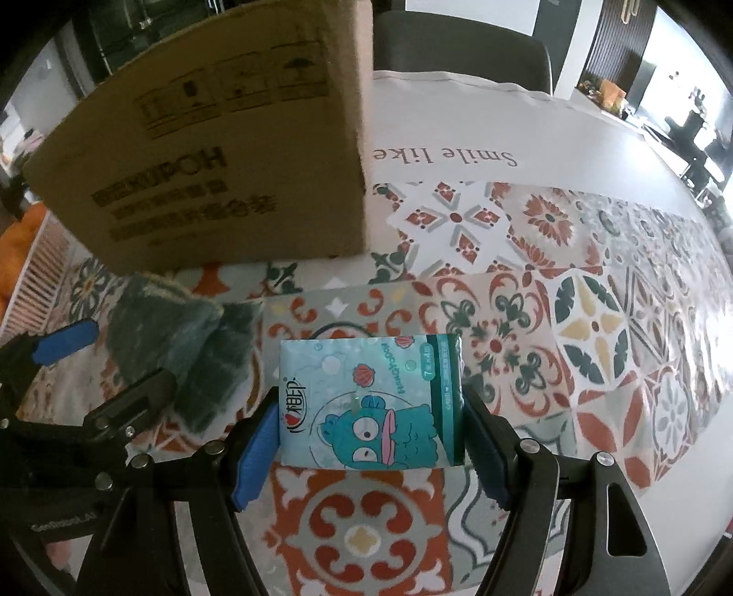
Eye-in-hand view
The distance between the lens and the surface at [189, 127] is 79 millimeters.
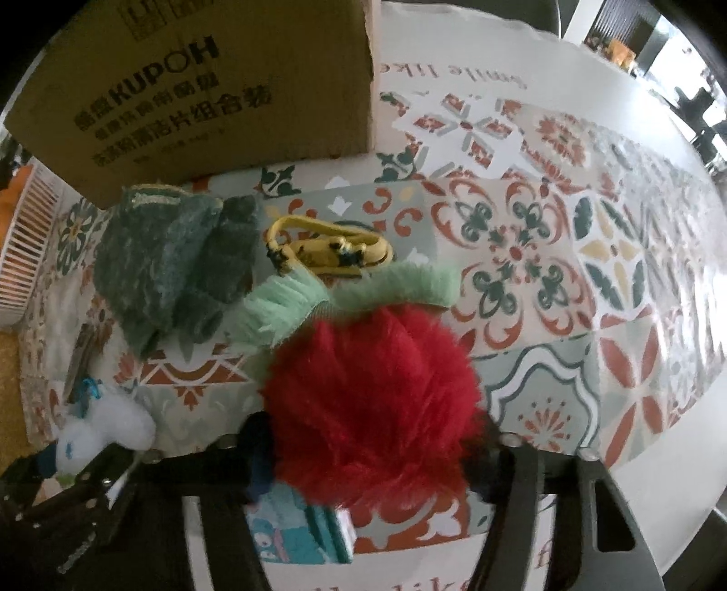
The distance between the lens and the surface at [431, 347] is 79 millimeters.
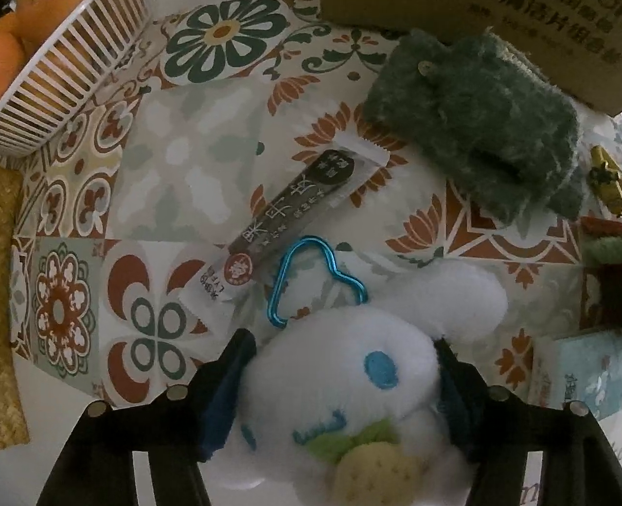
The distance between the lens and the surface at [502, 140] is 103 millimeters.
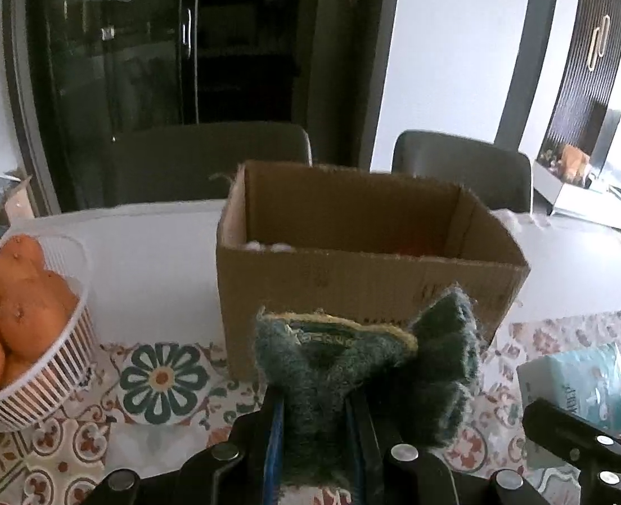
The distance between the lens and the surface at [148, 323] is 351 millimeters.
